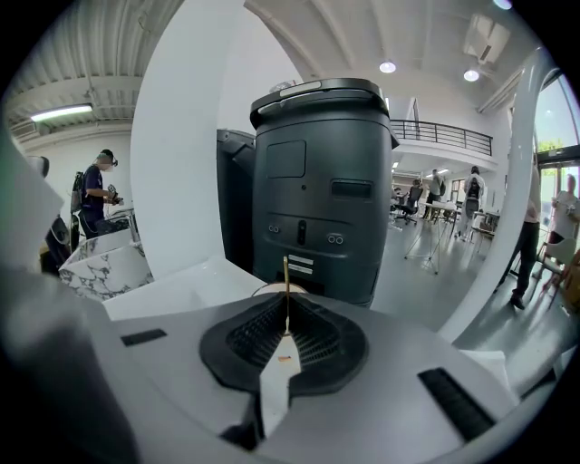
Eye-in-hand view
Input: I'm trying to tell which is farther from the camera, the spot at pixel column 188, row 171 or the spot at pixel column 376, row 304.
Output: The spot at pixel column 376, row 304.
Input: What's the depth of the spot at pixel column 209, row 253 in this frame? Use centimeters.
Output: Around 41.7 cm.
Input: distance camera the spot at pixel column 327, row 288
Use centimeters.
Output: Around 47.7 cm.
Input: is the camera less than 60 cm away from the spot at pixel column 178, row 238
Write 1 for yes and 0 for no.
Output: 1
